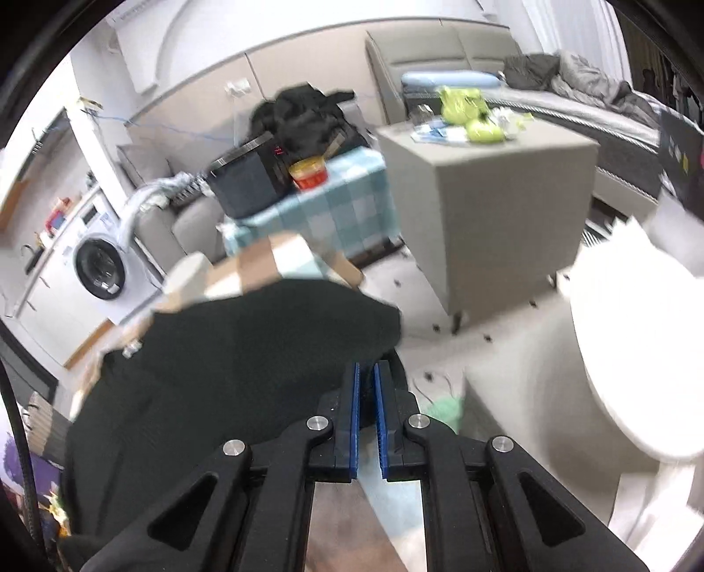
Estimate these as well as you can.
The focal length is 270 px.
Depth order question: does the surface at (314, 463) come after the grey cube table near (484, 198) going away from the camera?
Nope.

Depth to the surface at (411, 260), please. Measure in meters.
Approximately 0.998 m.

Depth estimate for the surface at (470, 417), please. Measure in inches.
Approximately 6.4 in.

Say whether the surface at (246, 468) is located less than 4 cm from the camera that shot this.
Nope.

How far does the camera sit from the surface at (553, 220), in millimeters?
Approximately 489 mm.

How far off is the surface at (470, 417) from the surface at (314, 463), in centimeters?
Approximately 13.7 cm.

